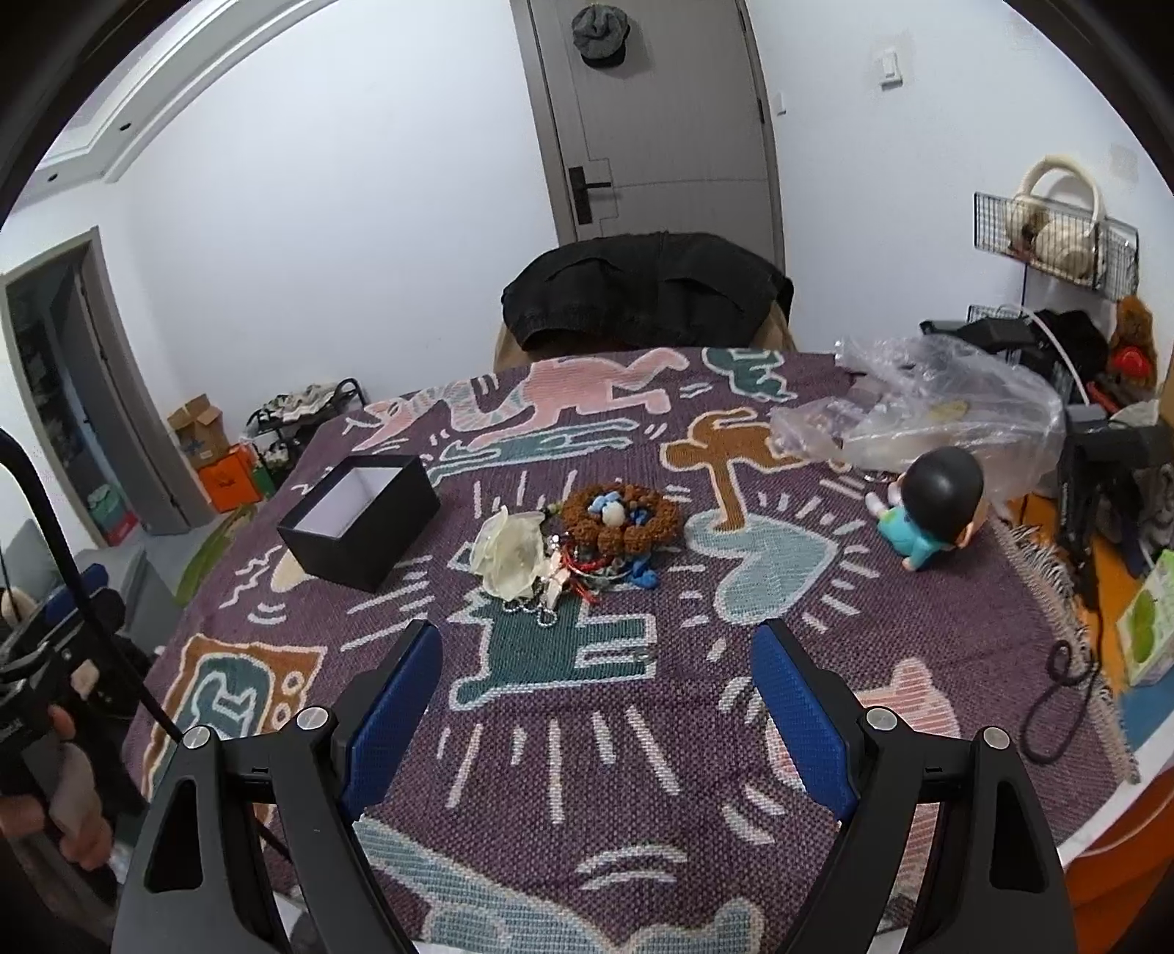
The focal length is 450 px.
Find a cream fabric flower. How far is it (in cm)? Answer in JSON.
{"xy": [507, 558], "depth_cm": 30.8}
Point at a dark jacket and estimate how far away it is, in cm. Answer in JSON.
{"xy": [690, 289], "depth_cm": 66.9}
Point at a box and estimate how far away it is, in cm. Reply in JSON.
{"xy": [348, 531], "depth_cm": 30.9}
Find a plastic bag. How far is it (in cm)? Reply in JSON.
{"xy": [931, 392], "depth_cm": 32.3}
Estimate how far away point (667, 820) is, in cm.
17.9
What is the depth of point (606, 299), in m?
0.709
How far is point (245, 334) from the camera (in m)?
1.614
